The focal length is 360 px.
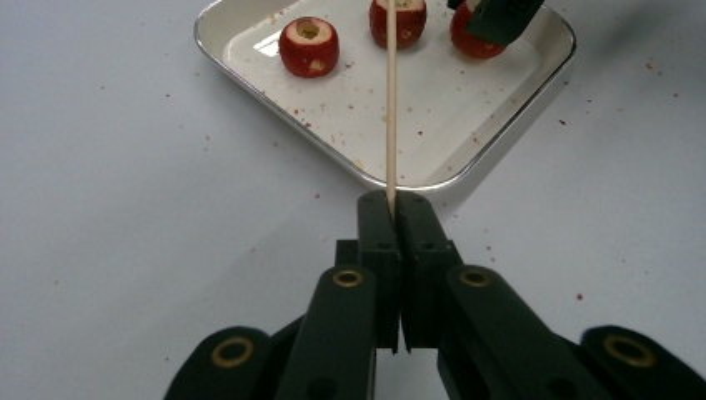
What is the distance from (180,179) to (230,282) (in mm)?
52

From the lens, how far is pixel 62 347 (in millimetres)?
118

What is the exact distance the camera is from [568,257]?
0.142 m

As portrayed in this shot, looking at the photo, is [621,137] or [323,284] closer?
[323,284]

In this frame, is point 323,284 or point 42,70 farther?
point 42,70

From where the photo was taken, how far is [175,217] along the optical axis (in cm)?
14.3

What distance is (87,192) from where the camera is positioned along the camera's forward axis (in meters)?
0.146

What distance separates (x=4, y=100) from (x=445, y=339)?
218 millimetres

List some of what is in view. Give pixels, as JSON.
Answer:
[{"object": "thin wooden skewer", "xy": [390, 99]}]

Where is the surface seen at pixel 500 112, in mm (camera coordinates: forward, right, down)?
(175, 71, -43)

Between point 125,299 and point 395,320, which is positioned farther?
point 125,299

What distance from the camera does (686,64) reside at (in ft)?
0.668

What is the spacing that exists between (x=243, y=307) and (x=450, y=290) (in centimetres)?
8.8

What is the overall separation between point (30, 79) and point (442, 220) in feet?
0.679

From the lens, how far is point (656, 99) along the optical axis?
18.9cm

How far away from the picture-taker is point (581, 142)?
0.172 metres

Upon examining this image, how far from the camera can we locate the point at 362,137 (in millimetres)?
163

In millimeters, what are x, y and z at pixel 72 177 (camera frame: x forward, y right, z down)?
(150, -117, -9)
